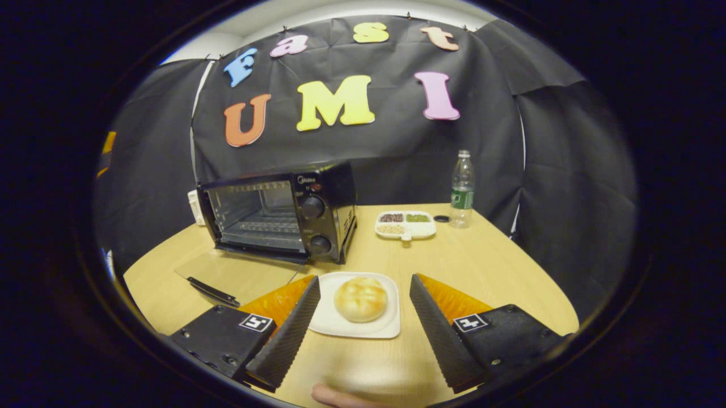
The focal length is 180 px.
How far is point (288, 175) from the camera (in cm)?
27.0
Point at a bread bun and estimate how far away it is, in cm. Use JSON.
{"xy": [361, 298], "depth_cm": 19.0}
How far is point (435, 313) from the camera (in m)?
0.082
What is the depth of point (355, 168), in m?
0.725
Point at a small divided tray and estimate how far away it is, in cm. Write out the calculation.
Location: (406, 225)
Edge pixels: (375, 225), (435, 225)
Span in pixels = 435 - 375 = 60 px
True span ≈ 16.0 cm
Distance from the camera = focal length × true span / span in pixels = 180 × 16.0 / 60 = 48.0 cm
